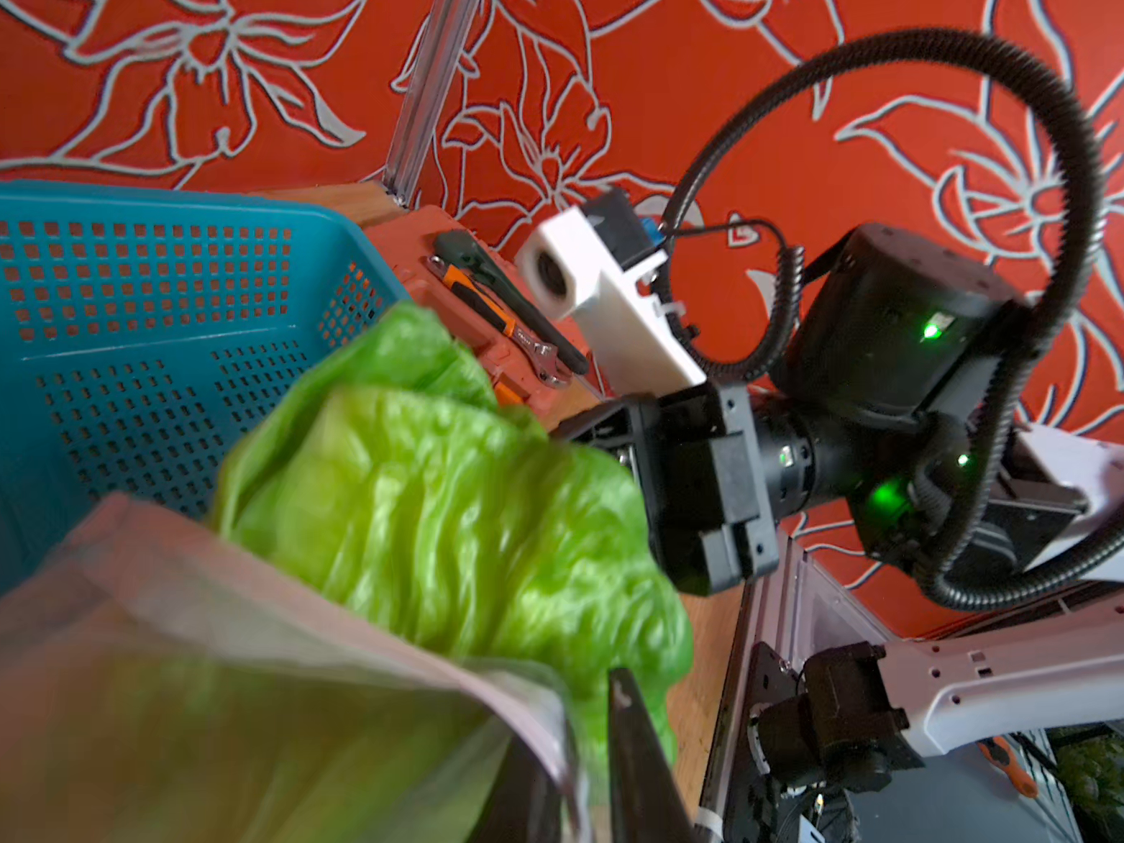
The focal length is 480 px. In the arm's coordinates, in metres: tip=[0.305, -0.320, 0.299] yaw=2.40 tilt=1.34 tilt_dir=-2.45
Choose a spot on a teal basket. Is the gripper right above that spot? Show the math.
Teal basket: at (102, 325)
Where the gripper would land: (561, 706)
Error right in the image ~ -0.255 m
Error up in the image ~ 0.262 m
Image right, in the arm's axes = (cos(yaw), sin(yaw)) = (cos(2.40), sin(2.40)) = (-0.737, 0.675)
Image up, in the arm's axes = (-sin(yaw), cos(yaw)) = (-0.675, -0.737)
Move = error right * image right + error up * image up = -0.255 * (-0.737, 0.675) + 0.262 * (-0.675, -0.737) = (0.011, -0.365) m
Target = tip + move = (0.305, -0.320) + (0.011, -0.365) = (0.316, -0.685) m
Distance to move = sqrt(0.011**2 + (-0.365)**2) = 0.365 m
Lined up (within 0.02 m)? 0.365 >= 0.02, so no
